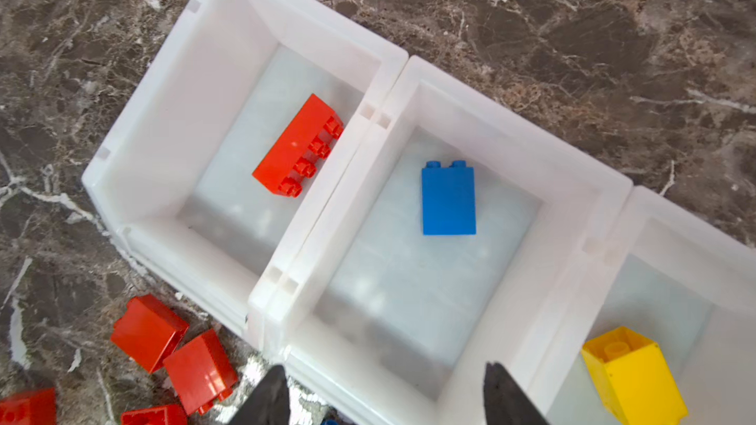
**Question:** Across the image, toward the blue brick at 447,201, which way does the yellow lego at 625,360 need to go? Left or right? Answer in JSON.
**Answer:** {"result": "left"}

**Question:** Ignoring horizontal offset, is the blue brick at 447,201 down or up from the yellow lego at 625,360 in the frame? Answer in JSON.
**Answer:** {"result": "up"}

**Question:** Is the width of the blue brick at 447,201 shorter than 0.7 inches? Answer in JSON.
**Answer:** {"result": false}

